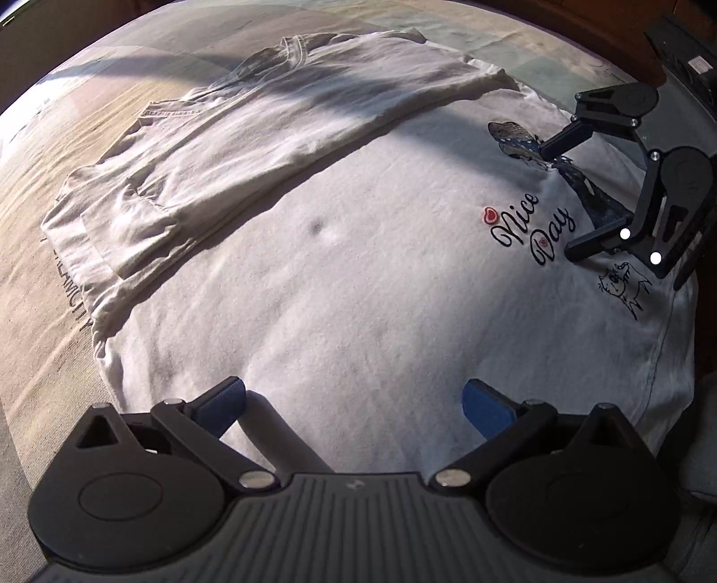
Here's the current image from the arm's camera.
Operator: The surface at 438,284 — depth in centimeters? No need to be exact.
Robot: About 17 centimeters from the camera.
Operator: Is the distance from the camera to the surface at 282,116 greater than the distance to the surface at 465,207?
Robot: Yep.
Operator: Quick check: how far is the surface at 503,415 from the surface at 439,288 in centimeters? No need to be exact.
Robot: My estimate is 8 centimeters.
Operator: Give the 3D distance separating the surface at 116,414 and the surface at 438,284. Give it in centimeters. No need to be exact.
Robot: Around 15 centimeters, point to point.
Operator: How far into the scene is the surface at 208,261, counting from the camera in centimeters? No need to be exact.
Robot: Roughly 18 centimeters from the viewpoint.
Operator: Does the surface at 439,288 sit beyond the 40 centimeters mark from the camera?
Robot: Nope.
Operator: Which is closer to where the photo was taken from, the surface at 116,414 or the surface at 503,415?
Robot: Closer: the surface at 116,414
